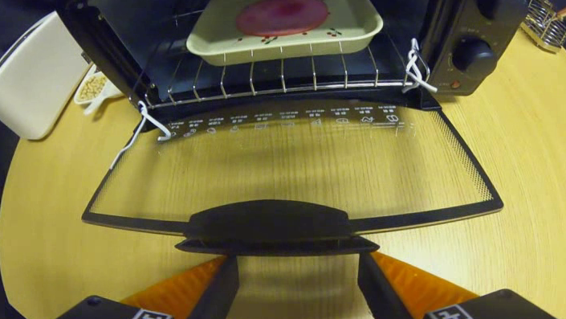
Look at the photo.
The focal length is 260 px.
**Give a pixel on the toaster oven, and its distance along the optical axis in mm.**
(287, 14), 186mm

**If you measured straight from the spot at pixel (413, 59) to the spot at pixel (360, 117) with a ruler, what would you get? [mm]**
Approx. 82mm.

